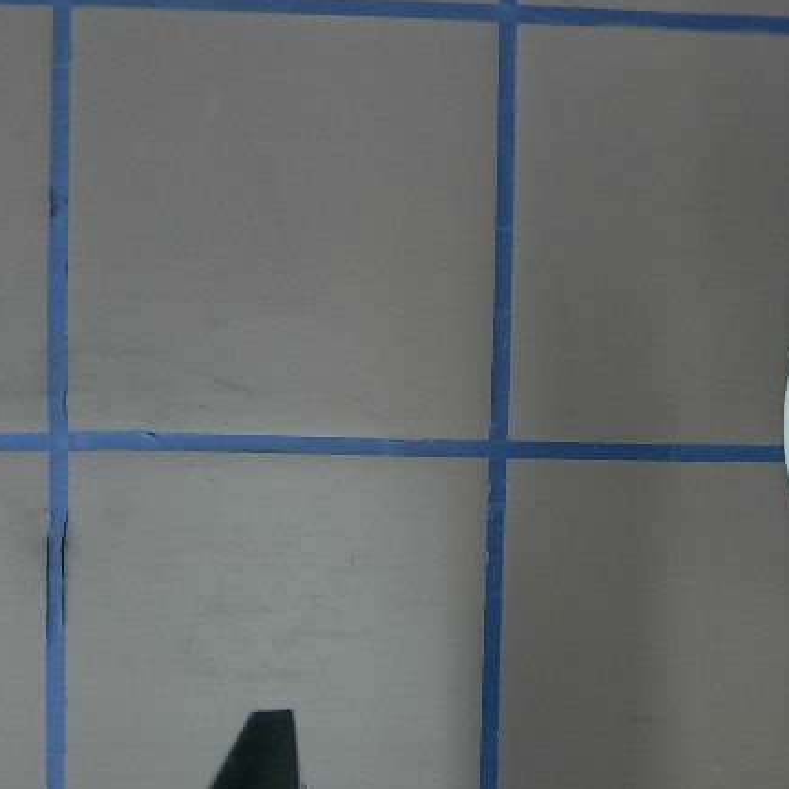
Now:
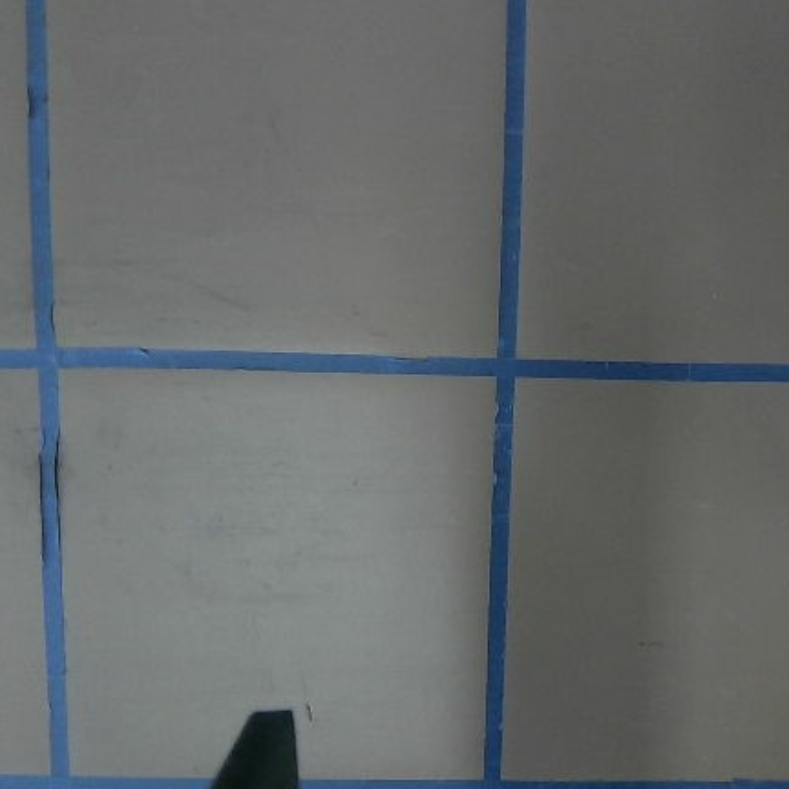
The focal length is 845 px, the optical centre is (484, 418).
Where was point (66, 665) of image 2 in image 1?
[65, 744]
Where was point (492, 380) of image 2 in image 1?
[484, 461]
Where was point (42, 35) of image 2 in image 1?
[65, 142]
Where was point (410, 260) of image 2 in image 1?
[406, 347]
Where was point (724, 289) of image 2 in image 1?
[704, 374]
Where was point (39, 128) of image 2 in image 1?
[59, 226]
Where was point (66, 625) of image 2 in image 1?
[67, 703]
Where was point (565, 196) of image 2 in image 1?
[553, 288]
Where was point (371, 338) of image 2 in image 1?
[369, 422]
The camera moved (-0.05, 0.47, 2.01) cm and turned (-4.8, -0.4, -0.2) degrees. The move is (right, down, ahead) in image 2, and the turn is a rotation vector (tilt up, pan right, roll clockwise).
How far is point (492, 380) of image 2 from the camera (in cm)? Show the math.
Match in image 1: (484, 461)
Lens distortion: small
Without the rotation = (484, 461) rotated by (4.8, 0.4, 0.2) degrees = (490, 390)
Disparity in y = 390 - 380 = 10 px
Pixels from centre = 390 - 418 = -28 px
Depth = (focal length * move down - pixels from centre * move ahead) / disparity = (845 * 0.47 - (-28) * 2.01) / 10 = (397.15 - (-56.28)) / 10 = 453.43 / 10 = 45.3 cm
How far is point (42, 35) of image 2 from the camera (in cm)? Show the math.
Match in image 1: (65, 142)
Lens distortion: small
Without the rotation = (65, 142) rotated by (4.8, 0.4, 0.2) degrees = (60, 61)
Disparity in y = 61 - 35 = 26 px
Pixels from centre = 61 - 418 = -357 px
Depth = (focal length * move down - pixels from centre * move ahead) / disparity = (845 * 0.47 - (-357) * 2.01) / 26 = (397.15 - (-717.57)) / 26 = 1114.72 / 26 = 42.9 cm
